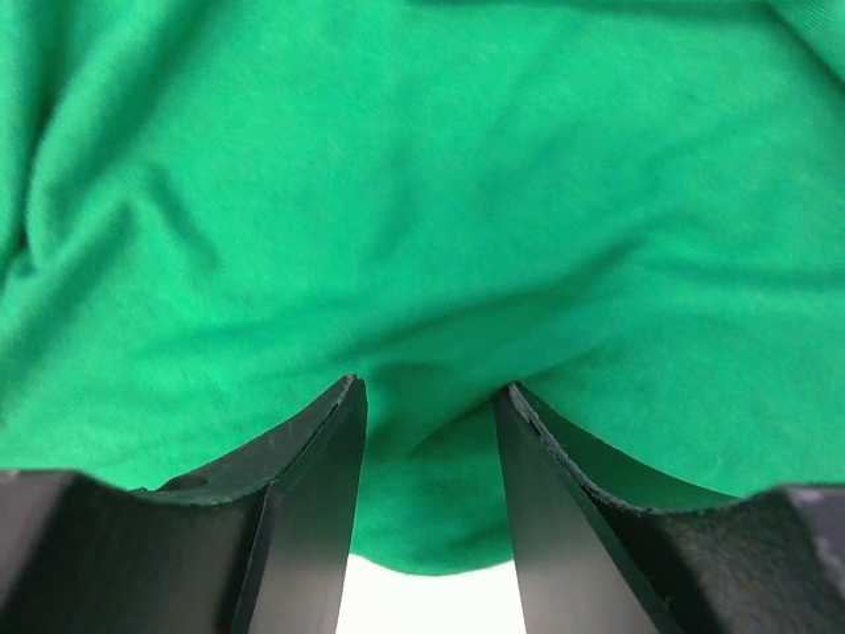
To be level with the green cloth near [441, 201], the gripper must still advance 3.1 centimetres.
